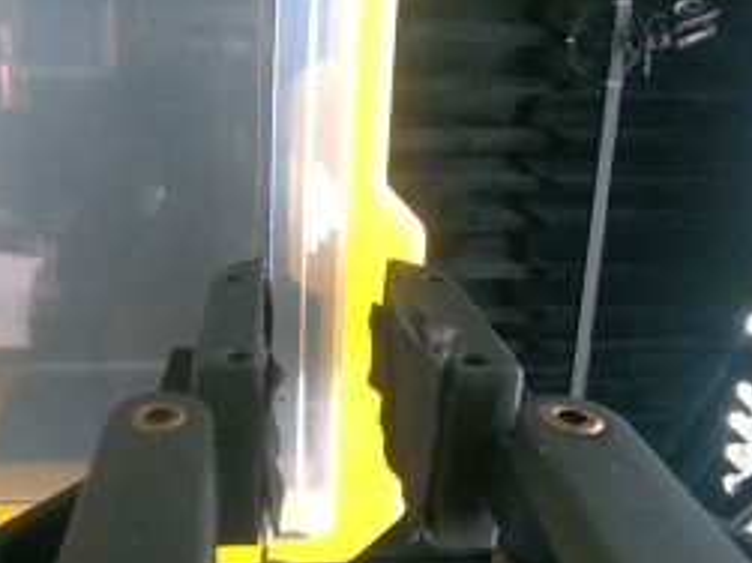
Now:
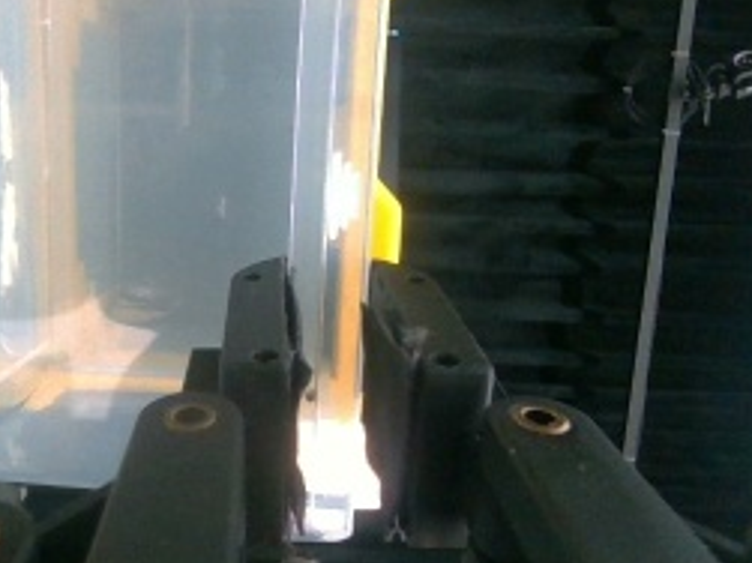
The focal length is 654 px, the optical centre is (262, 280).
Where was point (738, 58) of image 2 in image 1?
[678, 7]
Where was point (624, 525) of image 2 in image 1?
on the gripper
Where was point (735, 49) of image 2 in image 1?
out of view
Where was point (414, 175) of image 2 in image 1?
hidden
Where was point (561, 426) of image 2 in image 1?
on the gripper
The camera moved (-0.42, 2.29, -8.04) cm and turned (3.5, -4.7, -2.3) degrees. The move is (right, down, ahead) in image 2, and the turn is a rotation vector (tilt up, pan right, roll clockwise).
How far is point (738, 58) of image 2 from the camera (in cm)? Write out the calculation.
In image 1: (678, 7)
Lens distortion: small
Without the rotation = (678, 7) rotated by (-3.5, 4.7, 2.3) degrees = (757, 57)
Shift in x = 757 − 738 = 19 px
Pixels from centre = 757 − 262 = 495 px
Depth = (focal length × move right − pixels from centre × move ahead) ÷ shift = (654 × (-0.42) − 495 × (-8.04)) ÷ 19 = (-274.68 − (-3979.8)) ÷ 19 = 3705.12 ÷ 19 = 195.0 cm
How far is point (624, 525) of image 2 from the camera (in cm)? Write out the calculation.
In image 1: it moves with the camera, so can't triangulate
Depth ≈ 5.5 cm
